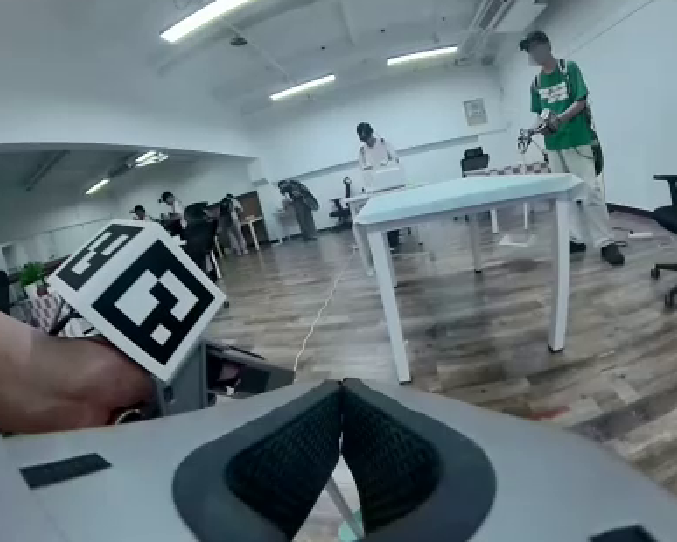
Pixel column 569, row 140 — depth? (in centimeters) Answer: 144.3 centimeters
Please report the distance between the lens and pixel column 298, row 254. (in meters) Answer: 4.380 meters
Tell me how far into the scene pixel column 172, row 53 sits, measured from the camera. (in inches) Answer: 106.9 inches
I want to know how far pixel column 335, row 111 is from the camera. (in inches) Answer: 204.4 inches
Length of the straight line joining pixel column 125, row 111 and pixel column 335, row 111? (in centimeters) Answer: 408.8 centimeters
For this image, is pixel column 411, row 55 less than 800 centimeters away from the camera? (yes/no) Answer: yes
